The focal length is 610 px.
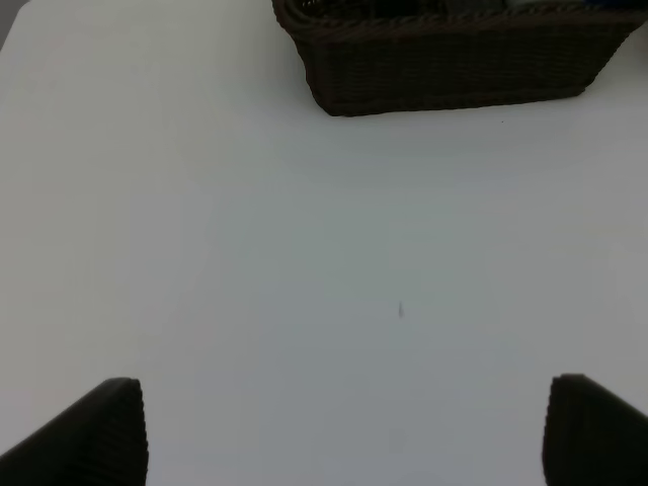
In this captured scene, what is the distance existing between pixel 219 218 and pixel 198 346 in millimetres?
105

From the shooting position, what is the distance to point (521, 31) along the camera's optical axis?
44.8cm

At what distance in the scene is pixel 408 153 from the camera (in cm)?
50.3

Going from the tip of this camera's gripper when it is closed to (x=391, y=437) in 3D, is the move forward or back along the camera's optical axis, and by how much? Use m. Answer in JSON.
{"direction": "forward", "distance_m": 0.249}

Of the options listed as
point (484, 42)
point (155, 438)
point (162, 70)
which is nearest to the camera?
point (155, 438)

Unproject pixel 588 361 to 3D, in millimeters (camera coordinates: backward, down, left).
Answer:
(-401, 75, -168)

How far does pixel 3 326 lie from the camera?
1.353 ft

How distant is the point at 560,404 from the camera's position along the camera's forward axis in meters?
0.12

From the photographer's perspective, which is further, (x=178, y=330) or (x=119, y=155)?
(x=119, y=155)

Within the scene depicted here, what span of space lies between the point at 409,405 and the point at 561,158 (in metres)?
0.25

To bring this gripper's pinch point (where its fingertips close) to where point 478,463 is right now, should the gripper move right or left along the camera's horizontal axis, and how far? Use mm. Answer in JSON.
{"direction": "right", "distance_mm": 84}

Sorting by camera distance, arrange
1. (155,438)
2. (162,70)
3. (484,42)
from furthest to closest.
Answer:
(162,70) → (484,42) → (155,438)

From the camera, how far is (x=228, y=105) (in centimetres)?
53.1

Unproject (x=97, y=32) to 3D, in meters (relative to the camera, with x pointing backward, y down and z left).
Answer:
(-0.584, -0.201, 0.218)

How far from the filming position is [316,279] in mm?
435

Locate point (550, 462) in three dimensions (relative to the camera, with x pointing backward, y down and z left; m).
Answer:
(-0.121, 0.042, -0.043)

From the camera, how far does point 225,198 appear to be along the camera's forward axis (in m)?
0.47

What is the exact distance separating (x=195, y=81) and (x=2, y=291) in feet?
0.79

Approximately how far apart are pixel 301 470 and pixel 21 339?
8.01 inches

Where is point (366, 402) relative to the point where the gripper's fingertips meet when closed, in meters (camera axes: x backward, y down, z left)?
(-0.261, 0.067, -0.020)

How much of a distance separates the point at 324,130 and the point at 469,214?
0.14 metres

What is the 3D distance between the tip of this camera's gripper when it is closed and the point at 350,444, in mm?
262

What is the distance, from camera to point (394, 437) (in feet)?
1.22

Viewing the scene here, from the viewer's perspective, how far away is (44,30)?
1.921 ft

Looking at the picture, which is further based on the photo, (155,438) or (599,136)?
(599,136)

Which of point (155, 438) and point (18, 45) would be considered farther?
point (18, 45)
